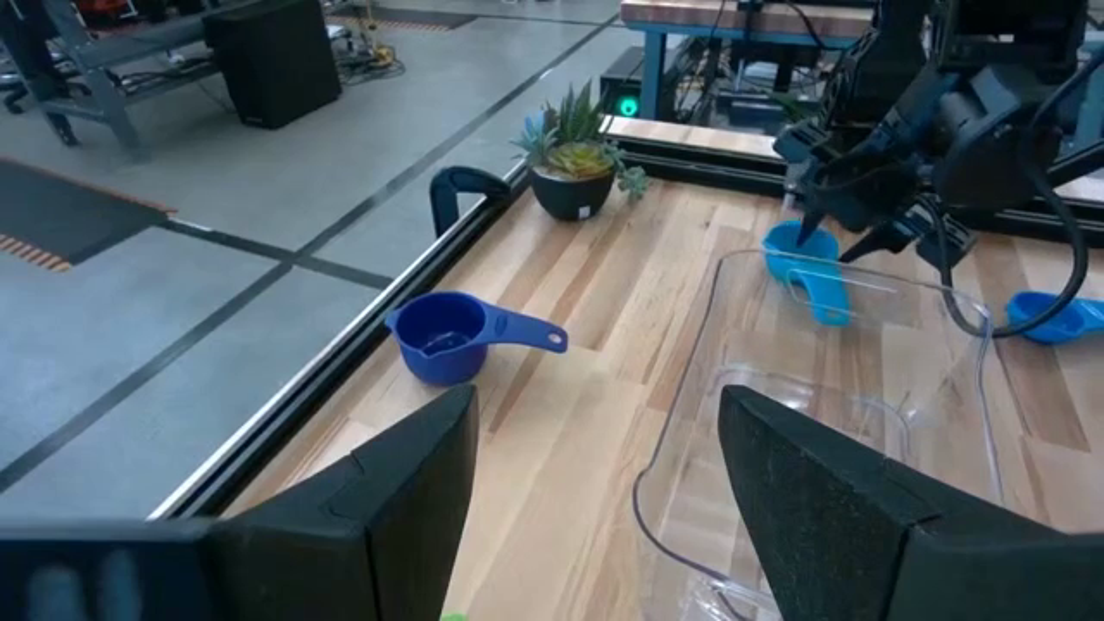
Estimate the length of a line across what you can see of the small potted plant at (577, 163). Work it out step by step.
Real size ≈ 12.5 cm
Edges: (543, 108), (602, 204)
Size in the image = √((602 − 543)² + (204 − 108)²) = 113 px
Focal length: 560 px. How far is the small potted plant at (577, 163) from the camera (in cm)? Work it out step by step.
Depth = focal length × real size ÷ size in the image = 560 × 12.5 ÷ 113 = 61.9 cm
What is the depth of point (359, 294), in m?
2.019
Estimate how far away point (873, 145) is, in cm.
44.4
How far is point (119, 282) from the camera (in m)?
2.126
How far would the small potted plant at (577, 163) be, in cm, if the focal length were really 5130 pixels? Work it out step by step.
Depth = focal length × real size ÷ size in the image = 5130 × 12.5 ÷ 113 = 567.5 cm
